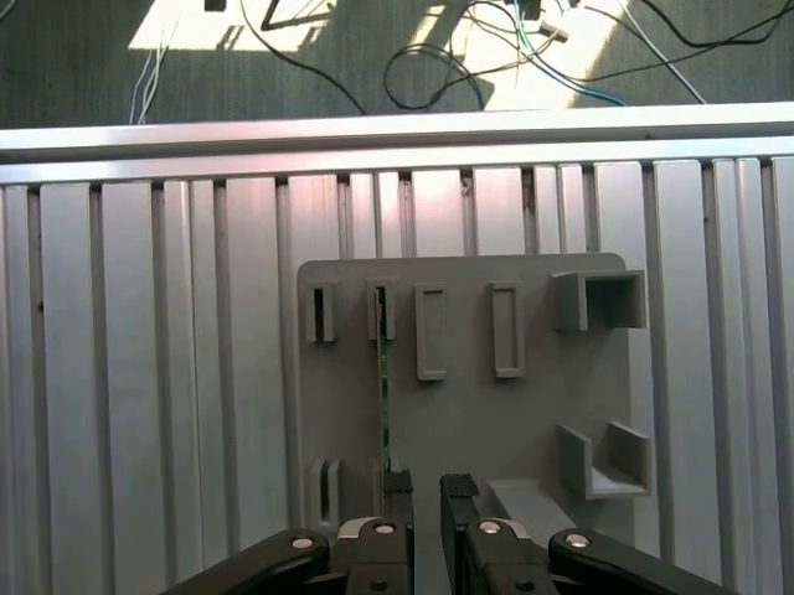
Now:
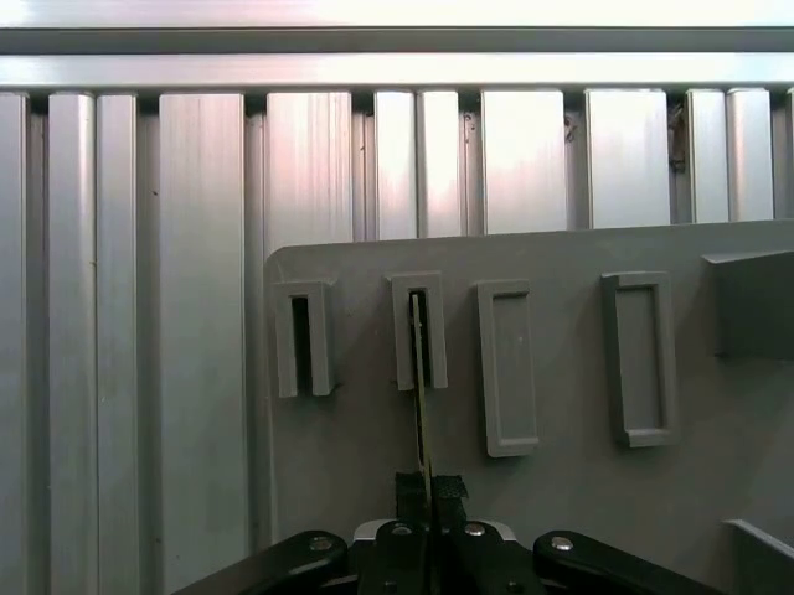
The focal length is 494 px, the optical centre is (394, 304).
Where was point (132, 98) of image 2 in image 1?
[210, 182]
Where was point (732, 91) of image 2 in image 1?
[560, 166]
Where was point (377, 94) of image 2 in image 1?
[351, 175]
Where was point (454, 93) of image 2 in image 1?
[396, 173]
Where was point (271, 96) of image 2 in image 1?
[290, 177]
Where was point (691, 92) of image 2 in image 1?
[535, 167]
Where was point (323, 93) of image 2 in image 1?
[320, 175]
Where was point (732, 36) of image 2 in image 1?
[558, 134]
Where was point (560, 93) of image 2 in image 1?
[458, 170]
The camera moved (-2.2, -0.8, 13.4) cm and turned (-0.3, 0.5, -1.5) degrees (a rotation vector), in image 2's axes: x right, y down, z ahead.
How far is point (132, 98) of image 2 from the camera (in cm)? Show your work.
In image 1: (210, 182)
Lens distortion: small
With the camera's turn undone = (210, 182) rotated by (0.3, -0.5, 1.5) degrees = (208, 174)
Disparity in x = 208 - 132 = 76 px
Pixels from centre = 208 - 394 = -186 px
Depth = (focal length * move right - pixels from centre * move ahead) / disparity = (494 * (-2.2) - (-186) * 13.4) / 76 = (-1086.8 - (-2492.4)) / 76 = 1405.6 / 76 = 18.5 cm
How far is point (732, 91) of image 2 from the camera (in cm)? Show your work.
In image 1: (560, 166)
Lens distortion: small
With the camera's turn undone = (560, 166) rotated by (0.3, -0.5, 1.5) degrees = (559, 168)
Disparity in x = 559 - 732 = -173 px
Pixels from centre = 559 - 394 = 165 px
Depth = (focal length * move right - pixels from centre * move ahead) / disparity = (494 * (-2.2) - 165 * 13.4) / (-173) = (-1086.8 - 2211) / (-173) = -3297.8 / (-173) = 19.1 cm
